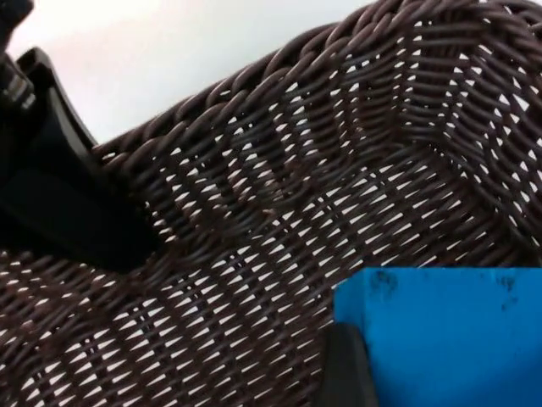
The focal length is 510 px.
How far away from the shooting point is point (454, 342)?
10.2 cm

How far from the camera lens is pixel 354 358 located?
9.5cm

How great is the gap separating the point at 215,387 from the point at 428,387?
214 mm

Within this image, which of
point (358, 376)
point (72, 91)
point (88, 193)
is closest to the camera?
point (358, 376)

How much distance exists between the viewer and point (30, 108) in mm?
166

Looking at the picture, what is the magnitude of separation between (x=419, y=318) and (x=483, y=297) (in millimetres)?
14

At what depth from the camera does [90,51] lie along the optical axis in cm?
47.0

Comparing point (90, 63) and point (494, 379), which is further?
point (90, 63)

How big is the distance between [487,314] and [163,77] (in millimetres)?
400

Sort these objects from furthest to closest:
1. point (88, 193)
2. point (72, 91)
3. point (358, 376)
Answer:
1. point (72, 91)
2. point (88, 193)
3. point (358, 376)

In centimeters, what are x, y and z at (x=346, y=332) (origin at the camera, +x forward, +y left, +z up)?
(10.8, -1.6, -2.4)

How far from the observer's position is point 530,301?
10.6cm

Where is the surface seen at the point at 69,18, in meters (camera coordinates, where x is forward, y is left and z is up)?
(0.486, 0.187, 0.187)

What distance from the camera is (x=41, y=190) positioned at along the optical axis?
16.7cm

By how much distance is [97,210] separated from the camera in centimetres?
18.2

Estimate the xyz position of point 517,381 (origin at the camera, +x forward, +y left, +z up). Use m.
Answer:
(0.101, -0.048, -0.032)

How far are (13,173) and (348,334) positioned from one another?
4.49 inches

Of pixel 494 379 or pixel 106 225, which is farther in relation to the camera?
pixel 106 225

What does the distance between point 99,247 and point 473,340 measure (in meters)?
0.137

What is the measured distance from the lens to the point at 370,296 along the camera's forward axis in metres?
0.106

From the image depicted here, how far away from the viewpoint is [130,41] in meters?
0.471

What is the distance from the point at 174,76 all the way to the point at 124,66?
0.047m

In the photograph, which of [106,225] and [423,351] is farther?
[106,225]
